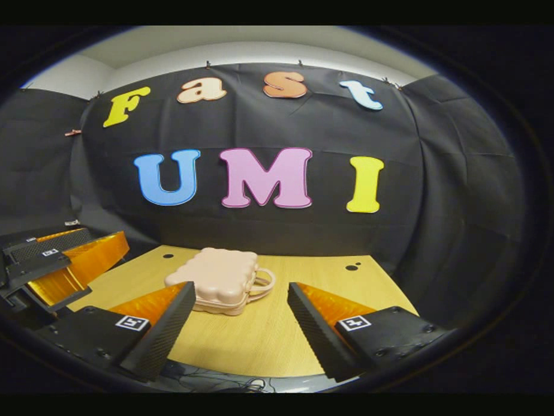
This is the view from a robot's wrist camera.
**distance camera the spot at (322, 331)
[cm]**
8.2 cm

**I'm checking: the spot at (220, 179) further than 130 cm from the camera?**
No

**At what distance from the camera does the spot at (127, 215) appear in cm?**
77.2 cm

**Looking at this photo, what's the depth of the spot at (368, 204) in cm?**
79.8 cm

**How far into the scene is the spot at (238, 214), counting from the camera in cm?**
81.4 cm

